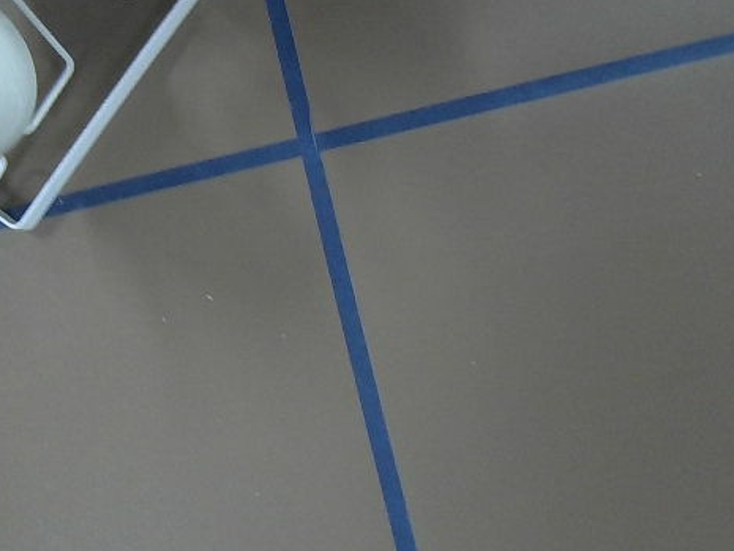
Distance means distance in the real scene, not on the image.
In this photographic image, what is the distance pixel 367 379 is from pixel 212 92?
16.7cm

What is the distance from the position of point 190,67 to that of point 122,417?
0.18 meters

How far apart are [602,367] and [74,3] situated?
32.6 centimetres

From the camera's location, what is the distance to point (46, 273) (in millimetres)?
368

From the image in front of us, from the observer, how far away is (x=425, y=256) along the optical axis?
372mm

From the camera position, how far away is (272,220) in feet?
1.22

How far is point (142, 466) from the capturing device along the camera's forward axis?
368 millimetres

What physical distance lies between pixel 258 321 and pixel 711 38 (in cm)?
26.9

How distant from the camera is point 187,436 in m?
0.37

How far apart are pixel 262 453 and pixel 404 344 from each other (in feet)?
0.29

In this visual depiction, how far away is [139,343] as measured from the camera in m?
0.37

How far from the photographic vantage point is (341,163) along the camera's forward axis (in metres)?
0.37

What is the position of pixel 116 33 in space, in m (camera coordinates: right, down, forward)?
(-0.130, -0.125, 0.368)

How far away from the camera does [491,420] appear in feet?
1.22

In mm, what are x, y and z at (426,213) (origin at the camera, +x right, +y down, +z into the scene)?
(30, -31, 372)

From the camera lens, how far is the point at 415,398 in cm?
37.1

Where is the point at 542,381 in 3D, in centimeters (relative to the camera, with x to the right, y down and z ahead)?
(8.6, 5.2, 37.3)

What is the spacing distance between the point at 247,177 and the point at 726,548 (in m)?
0.30
